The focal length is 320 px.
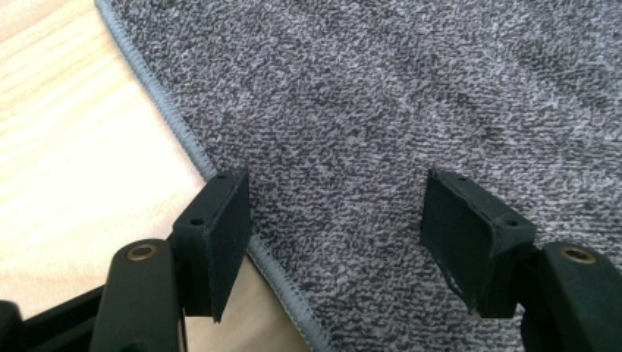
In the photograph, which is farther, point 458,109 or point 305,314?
point 458,109

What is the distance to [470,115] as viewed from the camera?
10.7cm

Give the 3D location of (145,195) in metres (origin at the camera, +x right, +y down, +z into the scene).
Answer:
(-0.058, 0.007, 0.112)

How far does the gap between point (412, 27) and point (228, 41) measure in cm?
7.0

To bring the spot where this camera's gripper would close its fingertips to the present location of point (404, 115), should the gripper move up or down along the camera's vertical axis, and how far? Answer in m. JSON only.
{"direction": "up", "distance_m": 0.028}

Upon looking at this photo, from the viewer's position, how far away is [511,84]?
0.11 m

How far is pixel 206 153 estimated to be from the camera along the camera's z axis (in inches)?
4.01

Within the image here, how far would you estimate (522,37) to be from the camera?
122mm

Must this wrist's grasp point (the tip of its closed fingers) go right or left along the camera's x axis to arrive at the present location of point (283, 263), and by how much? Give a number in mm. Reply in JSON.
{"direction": "left", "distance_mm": 17}

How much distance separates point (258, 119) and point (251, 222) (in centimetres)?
3.3

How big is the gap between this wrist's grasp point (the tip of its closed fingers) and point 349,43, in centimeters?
5.7

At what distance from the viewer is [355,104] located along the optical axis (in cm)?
10.7

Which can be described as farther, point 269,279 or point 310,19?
point 310,19

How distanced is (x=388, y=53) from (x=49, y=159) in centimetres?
12.9

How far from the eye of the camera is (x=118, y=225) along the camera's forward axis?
0.11 metres

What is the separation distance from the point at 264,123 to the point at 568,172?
0.10 meters

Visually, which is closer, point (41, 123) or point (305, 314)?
point (305, 314)

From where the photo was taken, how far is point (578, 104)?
0.11m

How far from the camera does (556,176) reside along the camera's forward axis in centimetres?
10.0

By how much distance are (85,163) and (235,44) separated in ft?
0.23

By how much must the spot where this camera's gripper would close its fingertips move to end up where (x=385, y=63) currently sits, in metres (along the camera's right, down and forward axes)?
(0.017, -0.048, 0.002)

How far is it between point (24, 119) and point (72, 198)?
0.04 metres

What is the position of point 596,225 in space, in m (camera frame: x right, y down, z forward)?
(0.086, 0.015, 0.096)

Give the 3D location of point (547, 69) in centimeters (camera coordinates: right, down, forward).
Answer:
(8.7, -3.9, 11.6)

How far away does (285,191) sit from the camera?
0.318 feet
